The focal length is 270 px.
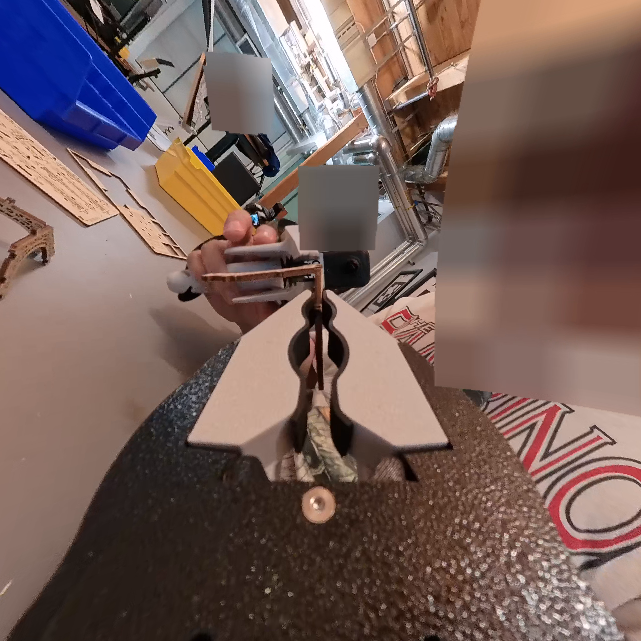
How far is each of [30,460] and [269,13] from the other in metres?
6.32

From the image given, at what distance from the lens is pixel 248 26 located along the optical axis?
472.1 cm

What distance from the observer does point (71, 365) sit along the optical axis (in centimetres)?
15.7

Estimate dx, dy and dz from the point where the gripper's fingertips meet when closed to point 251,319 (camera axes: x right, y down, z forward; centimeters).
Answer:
(-6.8, 1.4, 11.3)

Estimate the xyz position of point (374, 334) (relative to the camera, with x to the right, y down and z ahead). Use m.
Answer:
(0.020, 0.005, 0.101)

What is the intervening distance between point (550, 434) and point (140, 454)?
31.1 centimetres

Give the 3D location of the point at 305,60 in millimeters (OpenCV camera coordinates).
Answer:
(-253, -4319, 4475)

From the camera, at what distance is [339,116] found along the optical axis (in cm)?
431.5

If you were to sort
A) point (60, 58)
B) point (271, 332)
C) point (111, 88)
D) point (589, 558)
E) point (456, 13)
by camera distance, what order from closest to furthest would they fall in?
point (271, 332) → point (589, 558) → point (60, 58) → point (111, 88) → point (456, 13)

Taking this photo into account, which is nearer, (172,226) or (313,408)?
(313,408)

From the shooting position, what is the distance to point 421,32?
2352 millimetres

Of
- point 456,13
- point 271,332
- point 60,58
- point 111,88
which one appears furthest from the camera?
point 456,13

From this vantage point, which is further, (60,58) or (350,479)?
(60,58)

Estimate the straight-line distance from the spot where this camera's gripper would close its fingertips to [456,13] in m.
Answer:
3.93

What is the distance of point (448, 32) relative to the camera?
8.788ft

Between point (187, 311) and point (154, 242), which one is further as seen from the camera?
point (154, 242)

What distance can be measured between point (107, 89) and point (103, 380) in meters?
0.56

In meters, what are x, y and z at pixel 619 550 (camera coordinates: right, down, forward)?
(0.206, 0.158, 0.185)

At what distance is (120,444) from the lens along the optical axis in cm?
15.0

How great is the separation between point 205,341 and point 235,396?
0.832ft

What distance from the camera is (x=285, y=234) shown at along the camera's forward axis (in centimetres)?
19.0

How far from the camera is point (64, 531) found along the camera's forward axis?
0.11m

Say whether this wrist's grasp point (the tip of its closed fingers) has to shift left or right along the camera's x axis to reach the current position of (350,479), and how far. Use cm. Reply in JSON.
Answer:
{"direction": "right", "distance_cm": 2.8}

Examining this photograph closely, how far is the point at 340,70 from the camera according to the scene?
308.2 centimetres

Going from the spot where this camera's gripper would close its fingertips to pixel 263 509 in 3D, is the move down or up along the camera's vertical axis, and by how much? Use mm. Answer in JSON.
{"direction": "down", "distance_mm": 49}

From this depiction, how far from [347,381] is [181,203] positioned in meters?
0.75

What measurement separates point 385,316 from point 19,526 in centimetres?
44.9
